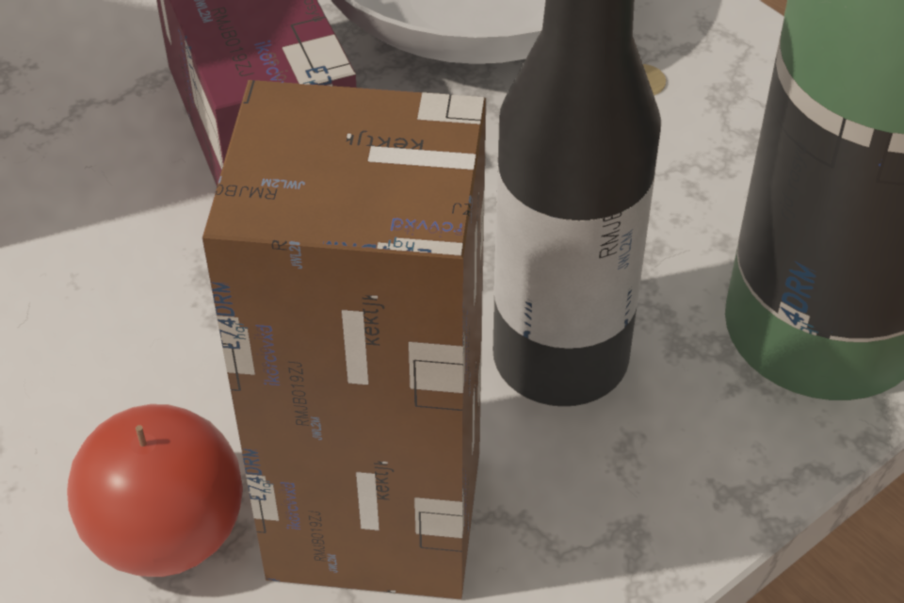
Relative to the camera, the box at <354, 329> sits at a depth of 47.6 cm.
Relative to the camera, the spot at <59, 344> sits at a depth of 68.0 cm.
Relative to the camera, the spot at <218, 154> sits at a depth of 69.6 cm.
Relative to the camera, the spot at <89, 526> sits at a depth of 56.9 cm.
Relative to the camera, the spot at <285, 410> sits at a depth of 51.3 cm.
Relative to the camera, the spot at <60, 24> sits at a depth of 82.1 cm.
